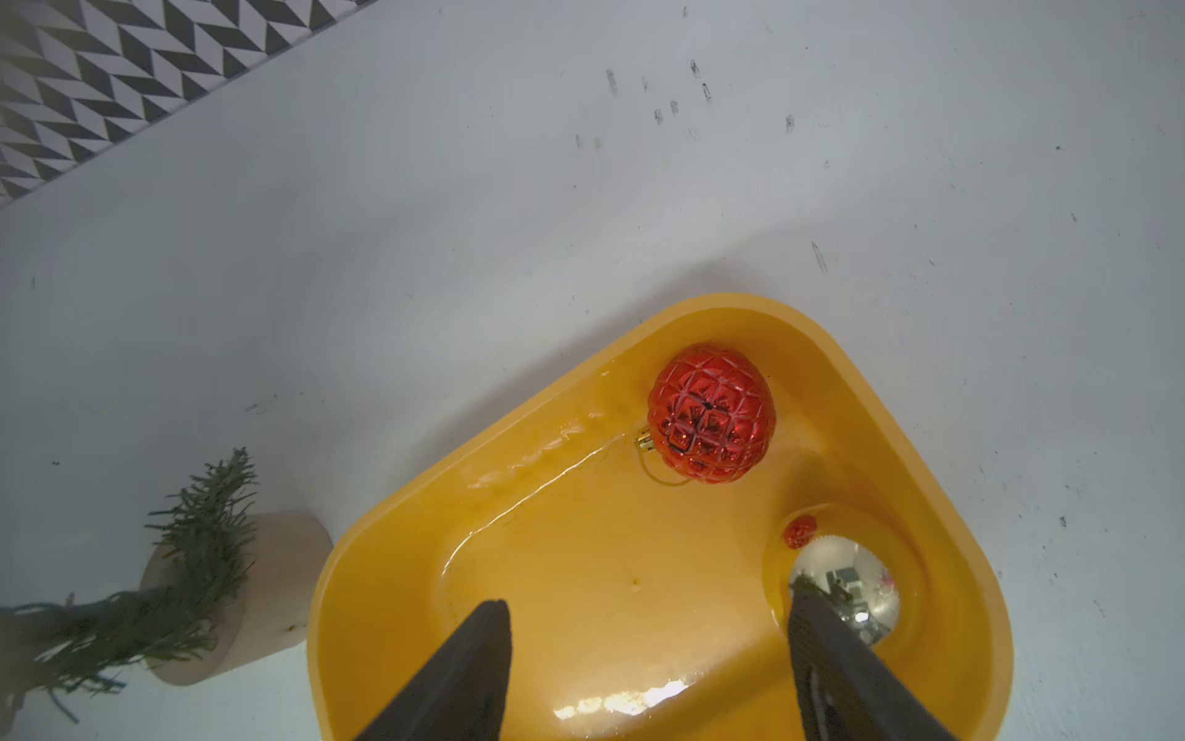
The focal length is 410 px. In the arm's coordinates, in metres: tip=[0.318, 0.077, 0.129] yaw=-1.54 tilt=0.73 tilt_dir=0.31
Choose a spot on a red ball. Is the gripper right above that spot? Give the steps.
Red ball: pixel (713, 418)
Where the gripper would land: (677, 549)
Error right in the picture ≈ 0.021 m
Error up in the picture ≈ 0.052 m
Picture right, in the arm's axes = (cos(yaw), sin(yaw)) = (cos(-1.54), sin(-1.54)) = (0.031, -1.000)
Picture up, in the arm's axes = (-sin(yaw), cos(yaw)) = (1.000, 0.031)
Move = error right · picture right + error up · picture up = 0.021 · (0.031, -1.000) + 0.052 · (1.000, 0.031) = (0.053, -0.019) m
Goal = tip + move = (0.318, 0.077) + (0.053, -0.019) = (0.371, 0.058) m
Distance to move = √(0.053² + (-0.019)²) = 0.056 m
Lined up (within 0.02 m)? 0.056 ≥ 0.02, so no
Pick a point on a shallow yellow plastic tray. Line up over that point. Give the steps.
Shallow yellow plastic tray: pixel (631, 569)
Where the gripper would land: (677, 549)
Error right in the picture ≈ -0.022 m
Error up in the picture ≈ -0.009 m
Picture right, in the arm's axes = (cos(yaw), sin(yaw)) = (cos(-1.54), sin(-1.54)) = (0.031, -1.000)
Picture up, in the arm's axes = (-sin(yaw), cos(yaw)) = (1.000, 0.031)
Move = error right · picture right + error up · picture up = -0.022 · (0.031, -1.000) + (-0.009) · (1.000, 0.031) = (-0.010, 0.022) m
Goal = tip + move = (0.318, 0.077) + (-0.010, 0.022) = (0.308, 0.099) m
Distance to move = √((-0.010)² + 0.022²) = 0.024 m
Lined up before moving (within 0.02 m)? 0.024 ≥ 0.02, so no
